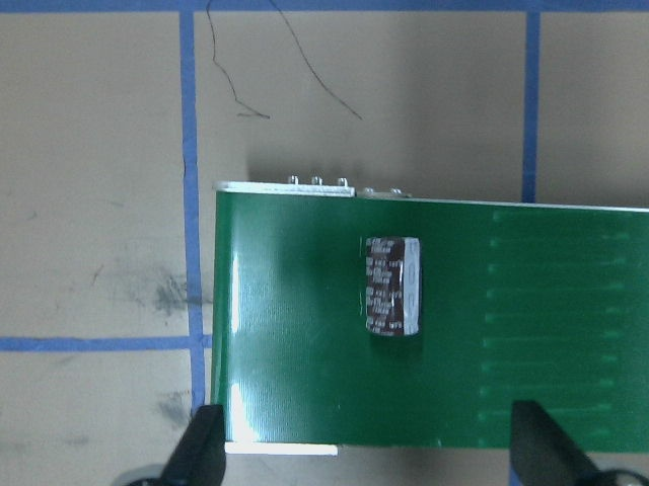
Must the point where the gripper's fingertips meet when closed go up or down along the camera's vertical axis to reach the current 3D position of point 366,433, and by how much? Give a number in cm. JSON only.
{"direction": "down", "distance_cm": 5.6}

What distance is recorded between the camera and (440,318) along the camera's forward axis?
0.277 m

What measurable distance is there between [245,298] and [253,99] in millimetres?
147

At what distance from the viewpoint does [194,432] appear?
0.127 meters

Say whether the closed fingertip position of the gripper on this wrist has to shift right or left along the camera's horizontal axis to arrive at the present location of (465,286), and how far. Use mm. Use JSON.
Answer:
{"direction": "right", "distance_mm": 69}

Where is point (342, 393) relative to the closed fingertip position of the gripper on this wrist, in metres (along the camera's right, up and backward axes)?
(-0.004, -0.032, -0.118)

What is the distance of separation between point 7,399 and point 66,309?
8.3 cm

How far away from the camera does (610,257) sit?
27.7 centimetres

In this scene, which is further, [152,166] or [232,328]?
[152,166]

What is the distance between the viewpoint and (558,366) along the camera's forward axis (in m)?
0.280

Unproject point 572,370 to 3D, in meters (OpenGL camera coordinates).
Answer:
(0.146, -0.077, -0.280)

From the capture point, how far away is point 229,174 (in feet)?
1.106

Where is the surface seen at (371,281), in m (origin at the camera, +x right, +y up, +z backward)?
(0.025, -0.023, -0.271)

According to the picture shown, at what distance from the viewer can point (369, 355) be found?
0.278 meters

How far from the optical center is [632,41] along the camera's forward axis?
0.334 metres

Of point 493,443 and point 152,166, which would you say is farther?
point 152,166

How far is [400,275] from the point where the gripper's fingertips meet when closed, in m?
0.108

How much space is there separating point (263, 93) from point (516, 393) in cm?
25.8

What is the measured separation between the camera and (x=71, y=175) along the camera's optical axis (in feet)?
1.100

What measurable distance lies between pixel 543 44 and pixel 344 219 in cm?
20.2

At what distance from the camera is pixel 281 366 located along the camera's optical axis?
27.7 centimetres

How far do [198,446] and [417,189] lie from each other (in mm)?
257

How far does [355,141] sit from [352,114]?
19mm

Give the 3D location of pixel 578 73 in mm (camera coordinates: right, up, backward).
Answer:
(179, 121, -335)

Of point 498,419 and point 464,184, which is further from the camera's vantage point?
point 464,184
